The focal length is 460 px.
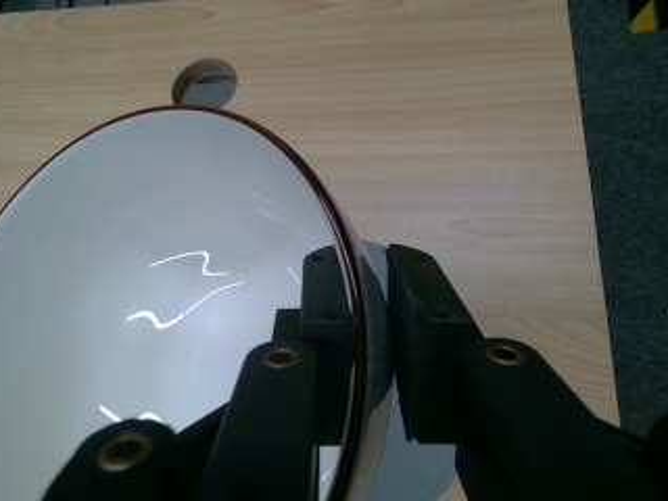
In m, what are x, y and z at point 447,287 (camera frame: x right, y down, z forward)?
(0.022, 0.007, 0.086)

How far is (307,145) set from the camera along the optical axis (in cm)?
30.2

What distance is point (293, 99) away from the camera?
12.40 inches

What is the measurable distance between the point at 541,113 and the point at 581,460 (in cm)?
28.2

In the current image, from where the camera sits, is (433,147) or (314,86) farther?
(314,86)

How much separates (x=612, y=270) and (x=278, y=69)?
2.990ft

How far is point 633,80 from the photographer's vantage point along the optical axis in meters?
1.091

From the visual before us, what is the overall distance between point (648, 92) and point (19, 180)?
127.1cm

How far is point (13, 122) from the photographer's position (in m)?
0.340

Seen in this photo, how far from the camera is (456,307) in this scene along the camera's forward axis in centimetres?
7.9

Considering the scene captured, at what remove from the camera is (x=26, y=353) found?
163 mm

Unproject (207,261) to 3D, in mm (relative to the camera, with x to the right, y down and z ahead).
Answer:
(-48, 4, 173)

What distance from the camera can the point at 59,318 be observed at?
0.548 ft

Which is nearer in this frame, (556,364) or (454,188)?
(556,364)

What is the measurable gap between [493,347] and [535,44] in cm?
30.0

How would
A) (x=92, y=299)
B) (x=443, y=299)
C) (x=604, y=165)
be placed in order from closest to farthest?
1. (x=443, y=299)
2. (x=92, y=299)
3. (x=604, y=165)

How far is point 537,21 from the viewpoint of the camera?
31.0cm

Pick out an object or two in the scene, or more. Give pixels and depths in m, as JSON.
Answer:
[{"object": "white bowl", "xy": [145, 314], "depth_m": 0.176}]
